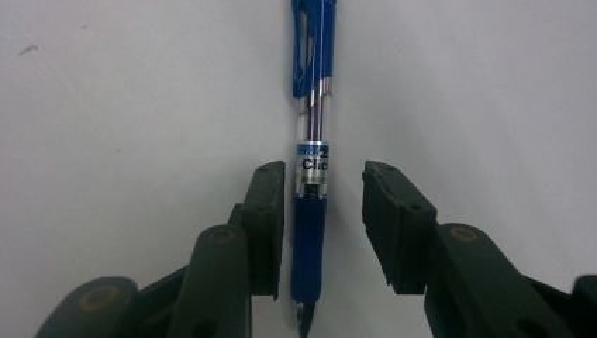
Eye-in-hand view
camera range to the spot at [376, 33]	12.1 cm.
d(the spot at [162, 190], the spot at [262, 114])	4.7 cm.
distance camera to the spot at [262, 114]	11.7 cm.
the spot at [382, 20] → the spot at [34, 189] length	14.2 cm.
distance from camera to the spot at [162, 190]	11.3 cm.
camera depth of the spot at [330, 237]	12.6 cm.
